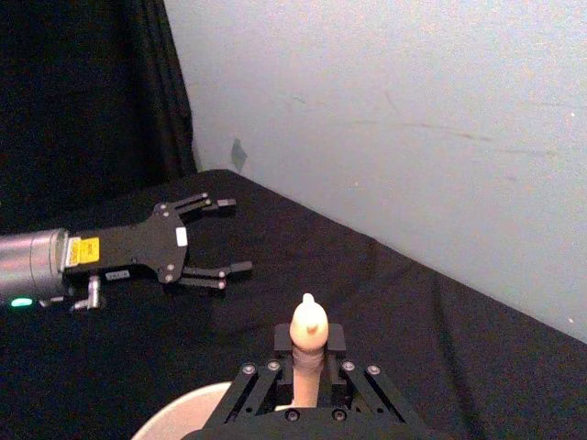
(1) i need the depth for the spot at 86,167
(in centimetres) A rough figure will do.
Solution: Looks like 84 centimetres.
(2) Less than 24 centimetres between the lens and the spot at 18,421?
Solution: No.
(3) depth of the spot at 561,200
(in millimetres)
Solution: The depth is 323 millimetres.
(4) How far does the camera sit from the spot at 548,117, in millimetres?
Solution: That's 309 millimetres.
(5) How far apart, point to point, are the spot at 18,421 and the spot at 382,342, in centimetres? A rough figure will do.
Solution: Estimated: 34 centimetres.
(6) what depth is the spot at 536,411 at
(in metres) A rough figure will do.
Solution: Depth: 0.29 metres.
